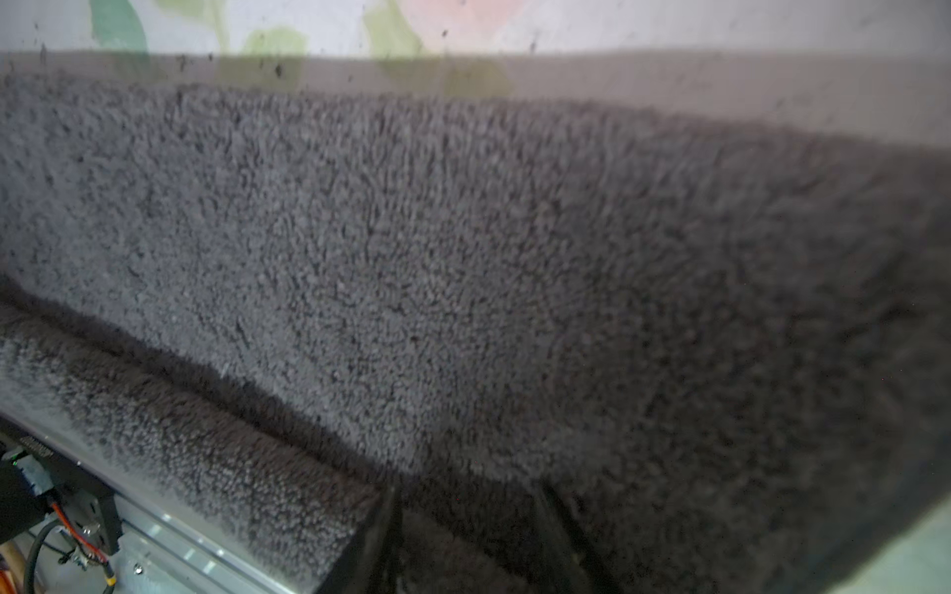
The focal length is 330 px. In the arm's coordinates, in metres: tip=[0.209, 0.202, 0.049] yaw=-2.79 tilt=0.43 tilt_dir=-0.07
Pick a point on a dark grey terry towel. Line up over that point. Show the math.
Dark grey terry towel: pixel (632, 306)
Spot straight below the gripper: (468, 492)
Offset right in the image ~ 0.036 m
Offset up in the image ~ 0.058 m
Image right, in the arm's axes = (cos(yaw), sin(yaw)) = (cos(-2.79), sin(-2.79)) = (-0.939, -0.344)
Image up, in the arm's axes = (-sin(yaw), cos(yaw)) = (0.344, -0.939)
Move = offset right * image right + offset up * image up = 0.036 * (-0.939, -0.344) + 0.058 * (0.344, -0.939) = (-0.014, -0.067) m
Target = tip + move = (0.209, 0.202) + (-0.014, -0.067) = (0.195, 0.135) m
Distance to move = sqrt((-0.014)**2 + (-0.067)**2) = 0.068 m
Lined up before the move (within 0.02 m)? 0.068 >= 0.02, so no
